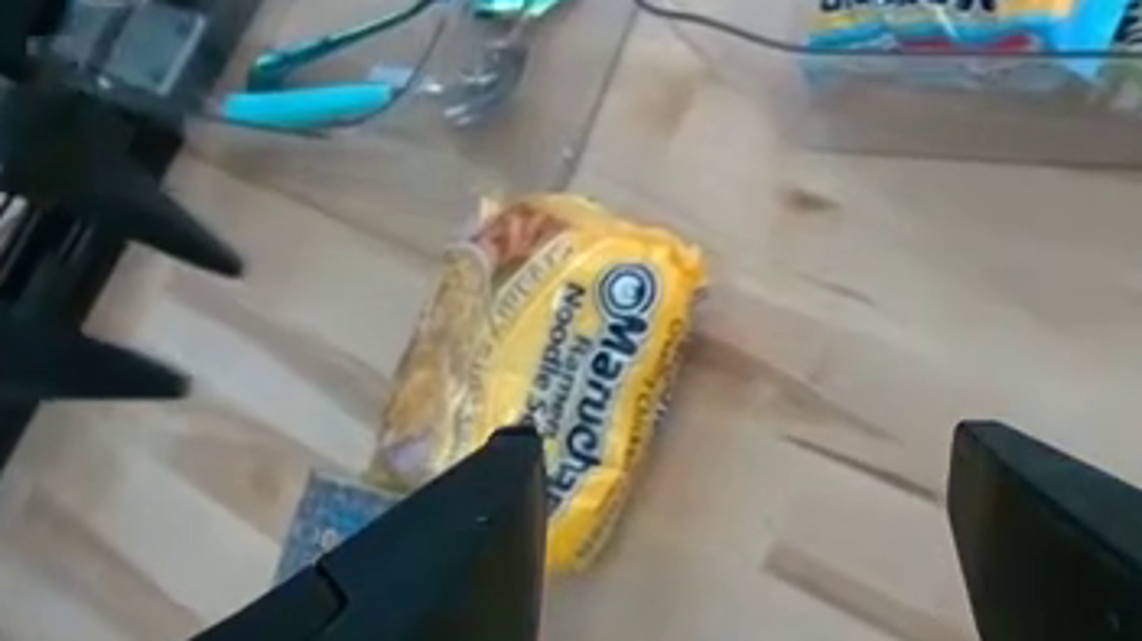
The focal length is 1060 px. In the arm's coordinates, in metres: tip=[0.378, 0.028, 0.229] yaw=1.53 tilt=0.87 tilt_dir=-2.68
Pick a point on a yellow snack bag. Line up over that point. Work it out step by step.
Yellow snack bag: pixel (557, 320)
Going straight down, the gripper lands at: (1114, 633)
Gap right in the image ≈ -0.159 m
Gap up in the image ≈ 0.107 m
Image right, in the arm's axes = (cos(yaw), sin(yaw)) = (cos(1.53), sin(1.53)) = (0.041, 0.999)
Image up, in the arm's axes = (-sin(yaw), cos(yaw)) = (-0.999, 0.041)
Move = gap right × image right + gap up × image up = -0.159 × (0.041, 0.999) + 0.107 × (-0.999, 0.041) = (-0.113, -0.154) m
New position = tip + move = (0.378, 0.028) + (-0.113, -0.154) = (0.265, -0.126) m
Length of the move = √((-0.113)² + (-0.154)²) = 0.191 m
Lined up before the move (within 0.02 m)? 0.191 ≥ 0.02, so no
